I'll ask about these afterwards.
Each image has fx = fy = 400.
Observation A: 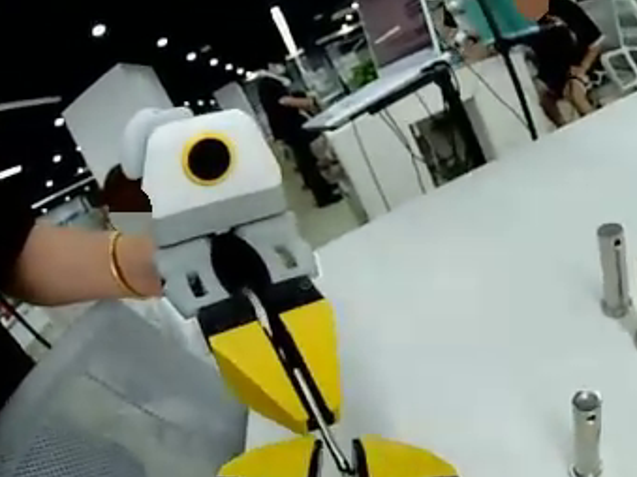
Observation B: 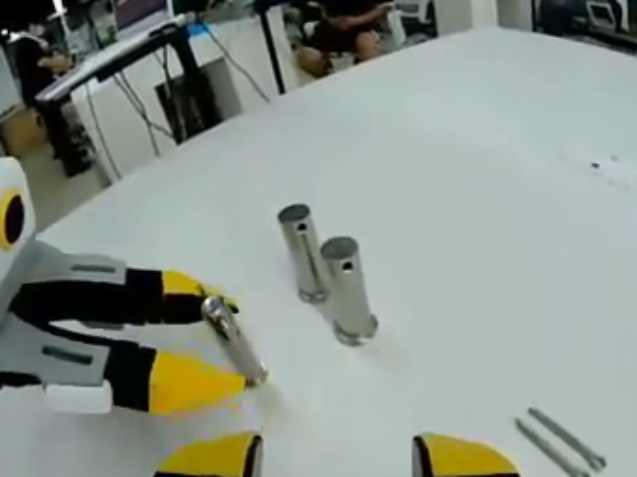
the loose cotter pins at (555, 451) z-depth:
15 centimetres
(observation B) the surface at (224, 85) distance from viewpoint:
205 centimetres
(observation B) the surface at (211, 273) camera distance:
31 centimetres
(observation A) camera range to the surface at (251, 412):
33 centimetres
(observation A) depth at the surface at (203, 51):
484 centimetres
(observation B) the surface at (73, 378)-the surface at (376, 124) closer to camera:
the surface at (73, 378)
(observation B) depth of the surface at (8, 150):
359 centimetres
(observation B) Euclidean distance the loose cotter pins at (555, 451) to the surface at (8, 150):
525 centimetres
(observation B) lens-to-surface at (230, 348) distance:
20 centimetres
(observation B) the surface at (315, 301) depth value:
26 centimetres
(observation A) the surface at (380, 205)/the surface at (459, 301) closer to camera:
the surface at (459, 301)
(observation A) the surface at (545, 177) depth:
46 centimetres
